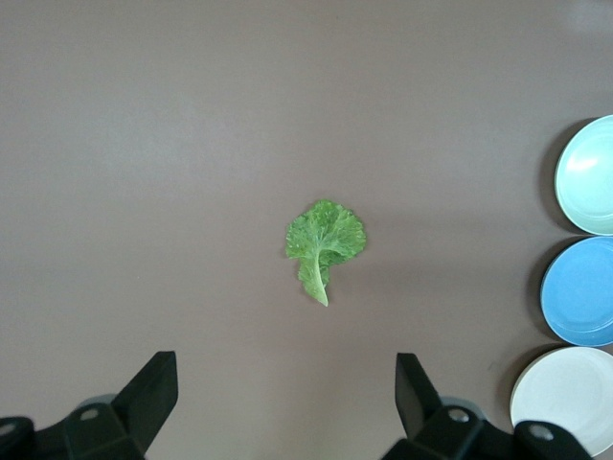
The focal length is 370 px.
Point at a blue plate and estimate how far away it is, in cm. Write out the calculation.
Pixel: (578, 283)
Opposite edges: (577, 242), (577, 344)
Size in the image = 344 - 242 = 102 px
Actual size: about 18.6 cm
Depth = focal length * actual size / size in the image = 370 * 18.6 / 102 = 67.5 cm
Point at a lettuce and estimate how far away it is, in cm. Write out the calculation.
Pixel: (327, 235)
Opposite edges: (298, 279), (344, 207)
Size in the image = sqrt((344 - 298)^2 + (279 - 207)^2) = 85 px
Actual size: about 14.4 cm
Depth = focal length * actual size / size in the image = 370 * 14.4 / 85 = 62.7 cm
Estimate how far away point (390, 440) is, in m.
0.690
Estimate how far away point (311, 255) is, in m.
0.614
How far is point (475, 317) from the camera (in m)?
0.660
